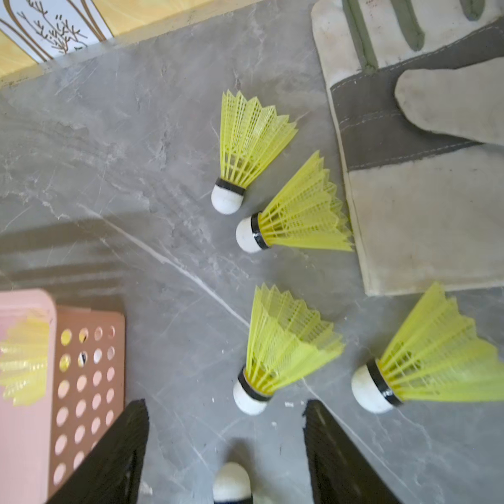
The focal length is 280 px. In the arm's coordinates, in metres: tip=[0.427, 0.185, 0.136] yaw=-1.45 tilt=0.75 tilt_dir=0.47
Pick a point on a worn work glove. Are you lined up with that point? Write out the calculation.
Worn work glove: pixel (439, 175)
Where the gripper would land if lowered vertically: (265, 374)
Error right in the image ≈ 0.123 m
Error up in the image ≈ 0.126 m
Image right, in the arm's axes = (cos(yaw), sin(yaw)) = (cos(-1.45), sin(-1.45)) = (0.121, -0.993)
Image up, in the arm's axes = (-sin(yaw), cos(yaw)) = (0.993, 0.121)
Move = error right * image right + error up * image up = 0.123 * (0.121, -0.993) + 0.126 * (0.993, 0.121) = (0.140, -0.107) m
Target = tip + move = (0.427, 0.185) + (0.140, -0.107) = (0.567, 0.078) m
Distance to move = sqrt(0.140^2 + (-0.107)^2) = 0.176 m
Lined up (within 0.02 m)? 0.176 >= 0.02, so no
